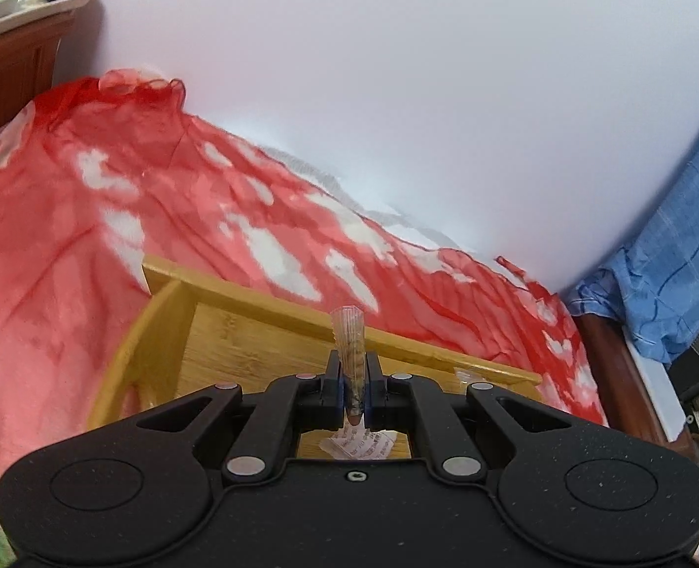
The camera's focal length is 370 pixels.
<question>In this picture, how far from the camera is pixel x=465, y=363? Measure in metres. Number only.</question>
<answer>0.297</answer>
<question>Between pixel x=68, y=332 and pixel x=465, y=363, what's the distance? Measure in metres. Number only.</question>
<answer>0.295</answer>
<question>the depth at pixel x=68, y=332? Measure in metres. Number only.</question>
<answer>0.168</answer>
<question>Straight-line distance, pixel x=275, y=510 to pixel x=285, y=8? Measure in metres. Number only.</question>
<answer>0.462</answer>
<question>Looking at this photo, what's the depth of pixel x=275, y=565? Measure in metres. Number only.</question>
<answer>0.039</answer>
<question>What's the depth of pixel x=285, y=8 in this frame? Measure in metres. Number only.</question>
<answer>0.337</answer>
